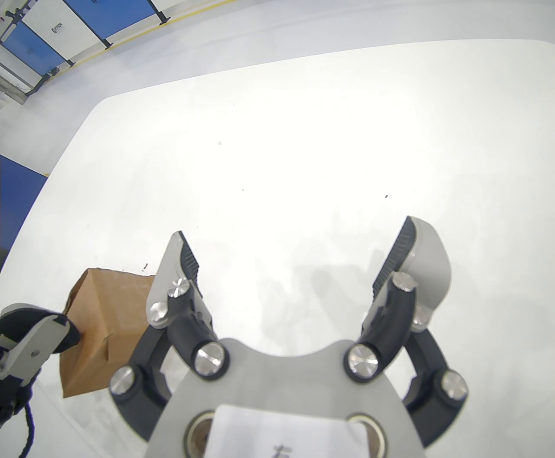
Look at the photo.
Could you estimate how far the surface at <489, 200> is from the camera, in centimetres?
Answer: approx. 18.5 cm
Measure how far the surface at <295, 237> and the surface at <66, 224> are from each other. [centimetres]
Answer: approx. 45.5 cm
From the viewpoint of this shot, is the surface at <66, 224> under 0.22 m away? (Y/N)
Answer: N
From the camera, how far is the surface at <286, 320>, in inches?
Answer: approx. 7.8 in
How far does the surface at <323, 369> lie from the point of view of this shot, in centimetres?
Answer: approx. 5.6 cm
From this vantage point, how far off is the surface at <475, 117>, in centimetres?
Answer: approx. 21.8 cm
